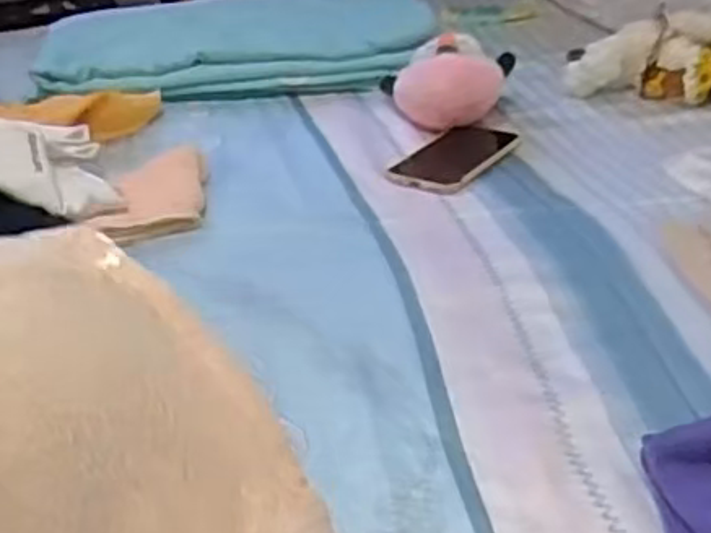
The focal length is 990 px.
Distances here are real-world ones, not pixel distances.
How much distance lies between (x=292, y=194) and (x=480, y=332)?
0.275 meters

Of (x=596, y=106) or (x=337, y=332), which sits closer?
(x=337, y=332)

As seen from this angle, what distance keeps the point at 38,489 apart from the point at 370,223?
695 millimetres

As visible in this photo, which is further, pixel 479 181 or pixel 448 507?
pixel 479 181

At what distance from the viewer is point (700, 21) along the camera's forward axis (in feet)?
3.606

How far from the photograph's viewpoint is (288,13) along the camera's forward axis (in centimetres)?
122.7

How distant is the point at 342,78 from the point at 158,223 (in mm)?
387

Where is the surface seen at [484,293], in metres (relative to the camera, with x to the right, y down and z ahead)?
(0.099, 0.022, 0.799)

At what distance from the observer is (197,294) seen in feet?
2.539

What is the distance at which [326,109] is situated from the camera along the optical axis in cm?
113.0

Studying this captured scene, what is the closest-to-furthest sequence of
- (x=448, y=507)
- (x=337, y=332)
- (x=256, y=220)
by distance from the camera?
(x=448, y=507) → (x=337, y=332) → (x=256, y=220)

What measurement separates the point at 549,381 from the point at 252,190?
0.370m

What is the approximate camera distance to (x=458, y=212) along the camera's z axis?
917 millimetres

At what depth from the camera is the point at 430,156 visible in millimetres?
1035

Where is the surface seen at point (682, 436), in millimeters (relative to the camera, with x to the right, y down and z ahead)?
(182, 97, 589)

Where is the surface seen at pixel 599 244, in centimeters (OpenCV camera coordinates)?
(20.0, -1.8, 86.1)

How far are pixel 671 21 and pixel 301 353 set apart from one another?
623mm

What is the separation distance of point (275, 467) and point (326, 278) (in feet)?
1.824

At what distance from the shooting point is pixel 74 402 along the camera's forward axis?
0.223 meters

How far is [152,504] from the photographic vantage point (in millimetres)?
221

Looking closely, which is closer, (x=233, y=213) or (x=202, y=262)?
(x=202, y=262)

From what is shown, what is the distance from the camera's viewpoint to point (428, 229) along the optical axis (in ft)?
2.925

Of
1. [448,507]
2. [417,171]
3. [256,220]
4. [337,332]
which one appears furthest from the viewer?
[417,171]
